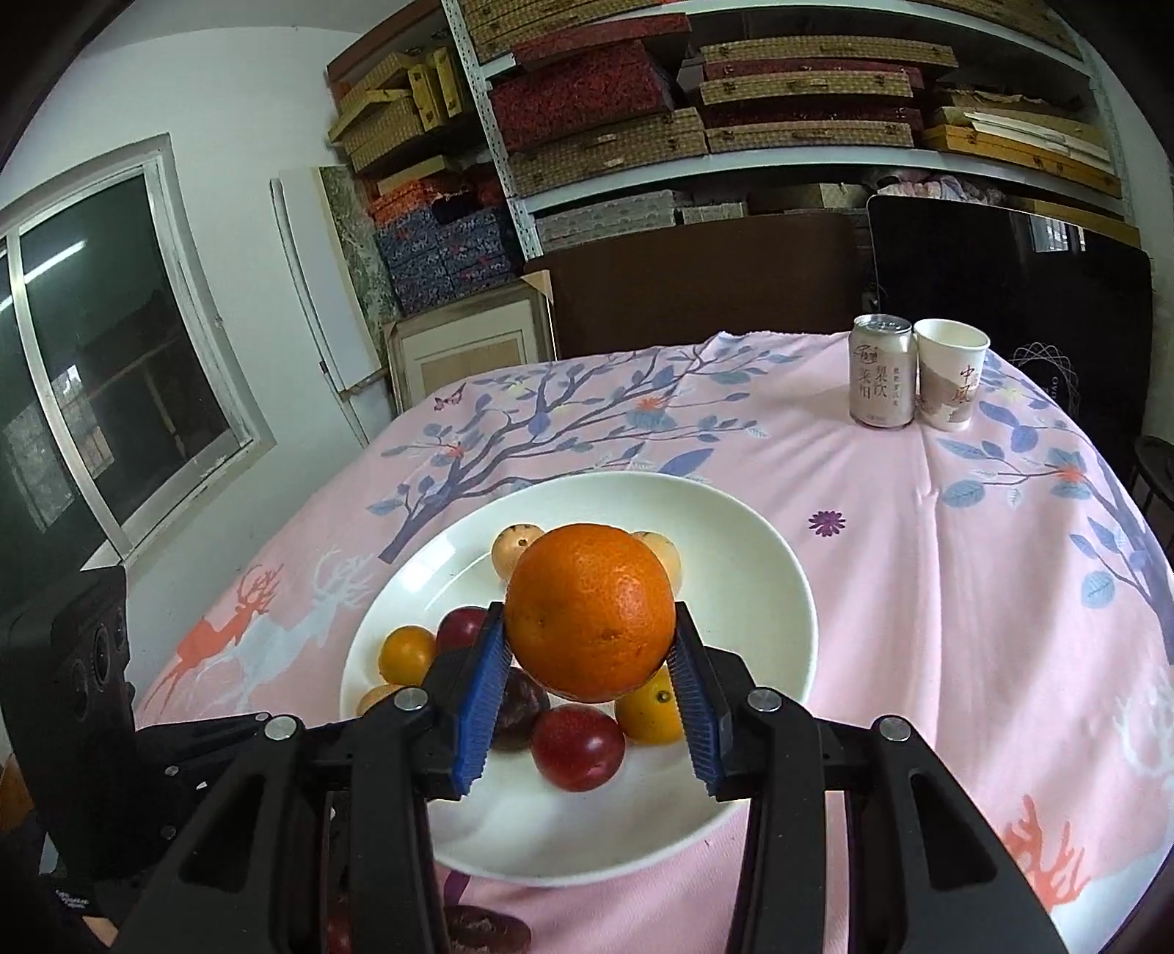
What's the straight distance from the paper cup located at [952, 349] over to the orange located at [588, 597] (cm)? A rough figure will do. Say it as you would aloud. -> Thirty-six centimetres
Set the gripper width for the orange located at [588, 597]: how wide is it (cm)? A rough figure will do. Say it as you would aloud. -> Four centimetres
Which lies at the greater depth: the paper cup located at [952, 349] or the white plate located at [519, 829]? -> The paper cup
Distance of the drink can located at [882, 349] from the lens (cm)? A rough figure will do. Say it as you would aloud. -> Thirty centimetres
